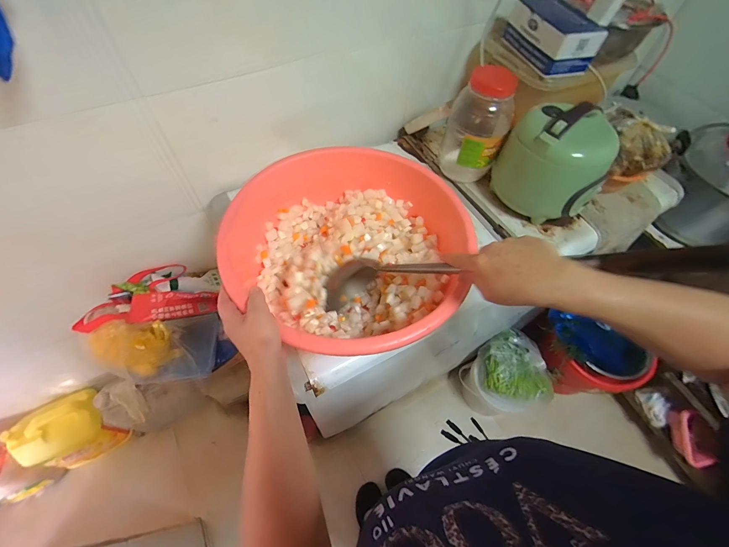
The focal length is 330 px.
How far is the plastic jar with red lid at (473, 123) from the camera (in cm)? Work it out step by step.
Opposite edges: (505, 67), (449, 179)
Actual span: about 28.6 cm
Span in pixels = sqrt((505 - 449)^2 + (179 - 67)^2) = 125 px
Depth = focal length * actual span / span in pixels = 330 * 28.6 / 125 = 75.5 cm
